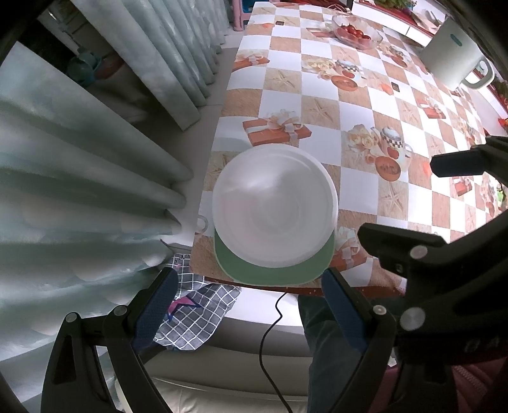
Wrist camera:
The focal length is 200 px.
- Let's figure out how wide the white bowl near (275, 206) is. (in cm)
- Close to 12.1 cm.
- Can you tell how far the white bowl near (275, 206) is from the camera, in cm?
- It's roughly 22.0 cm from the lens.
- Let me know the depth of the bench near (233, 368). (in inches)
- Somewhere near 19.8 in.
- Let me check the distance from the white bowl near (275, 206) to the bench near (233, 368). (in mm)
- Around 592 mm, point to point.
